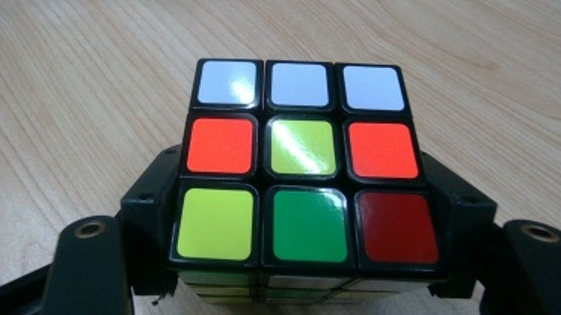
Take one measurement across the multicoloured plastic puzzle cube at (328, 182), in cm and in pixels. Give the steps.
Actual size ~ 5.4 cm
Edges: (180, 180), (425, 184)
Size in pixels = sqrt((425 - 180)**2 + (184 - 180)**2) = 245 px
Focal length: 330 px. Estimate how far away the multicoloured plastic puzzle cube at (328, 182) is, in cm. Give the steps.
Distance = focal length * actual size / size in pixels = 330 * 5.4 / 245 = 7.3 cm
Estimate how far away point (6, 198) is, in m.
0.126
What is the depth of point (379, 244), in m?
0.064
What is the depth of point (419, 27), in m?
0.187
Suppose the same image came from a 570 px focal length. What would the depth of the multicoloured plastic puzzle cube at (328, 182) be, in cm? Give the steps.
Distance = focal length * actual size / size in pixels = 570 * 5.4 / 245 = 12.6 cm
